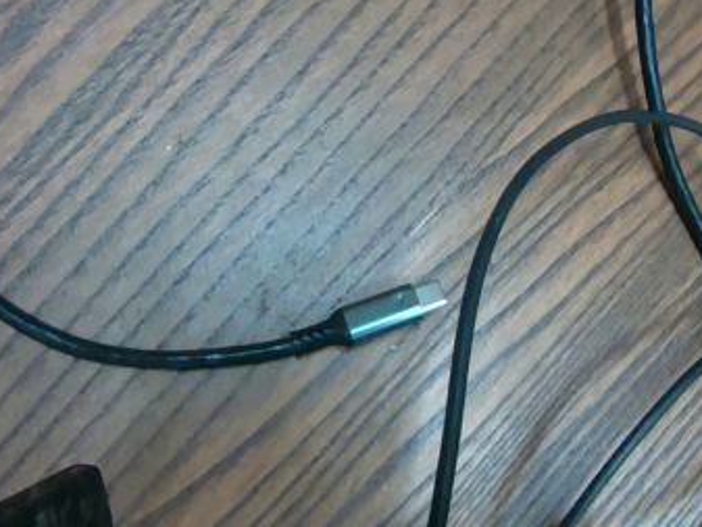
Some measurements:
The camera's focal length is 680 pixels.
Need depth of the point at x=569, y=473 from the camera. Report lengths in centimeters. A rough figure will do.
19 cm.
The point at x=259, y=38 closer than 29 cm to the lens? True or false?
True.
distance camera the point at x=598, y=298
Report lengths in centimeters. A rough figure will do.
19 cm.
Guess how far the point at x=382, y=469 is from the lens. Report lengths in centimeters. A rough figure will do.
18 cm.
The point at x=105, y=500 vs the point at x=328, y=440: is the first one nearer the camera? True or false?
True.
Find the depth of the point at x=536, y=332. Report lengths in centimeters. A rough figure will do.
19 cm.
